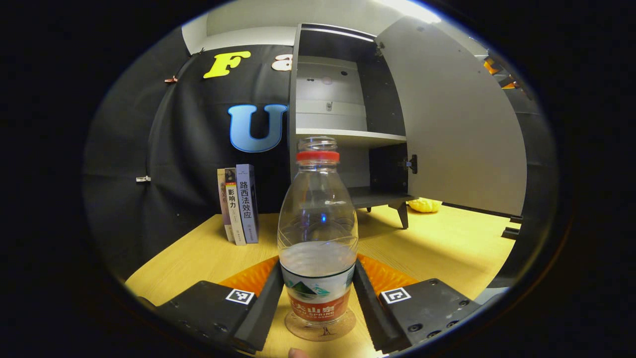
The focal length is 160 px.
Distance, pixel (227,232) to pixel (341,153)? Measure in cm. Say it as you would aloud.
Answer:
Fifty-five centimetres.
Distance, pixel (375,219) to pixel (269,88)? Measure in cm. Say it as you would aloud.
Answer:
Ninety-three centimetres.
Distance, pixel (255,80) to pixel (348,242)? Measure in cm. Say it as you would aloud.
Answer:
Ninety-nine centimetres.
